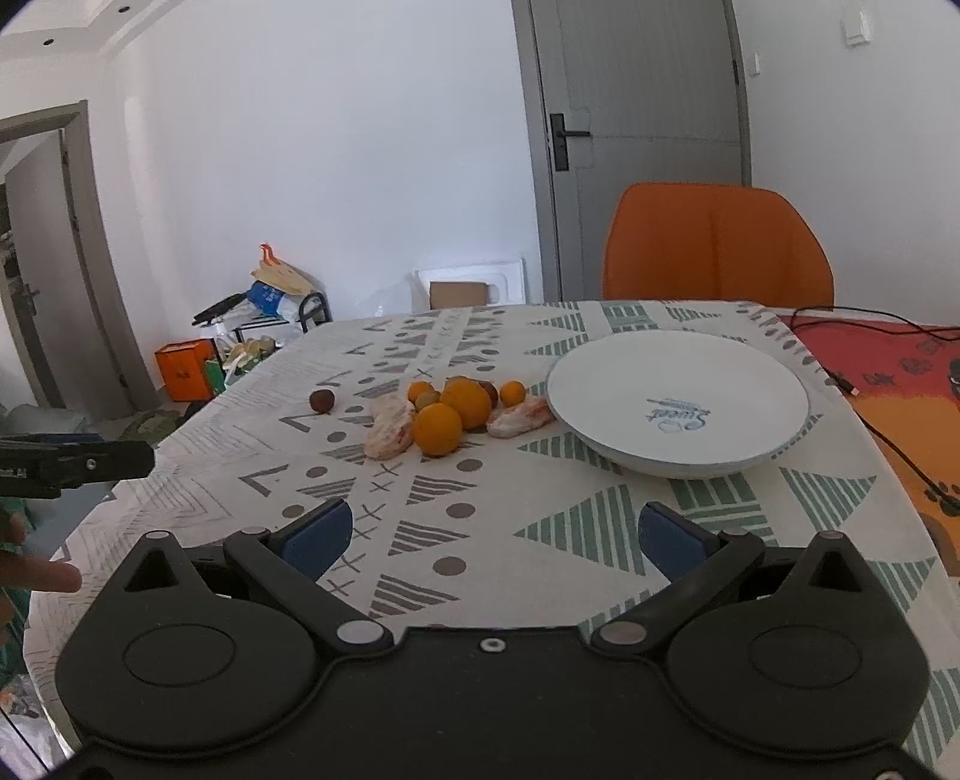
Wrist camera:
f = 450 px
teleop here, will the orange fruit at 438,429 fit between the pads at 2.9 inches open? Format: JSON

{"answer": true}

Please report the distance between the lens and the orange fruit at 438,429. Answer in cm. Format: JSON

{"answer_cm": 32.5}

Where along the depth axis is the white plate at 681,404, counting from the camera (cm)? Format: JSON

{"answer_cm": 34.8}

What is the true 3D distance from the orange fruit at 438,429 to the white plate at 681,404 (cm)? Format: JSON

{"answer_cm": 19.7}

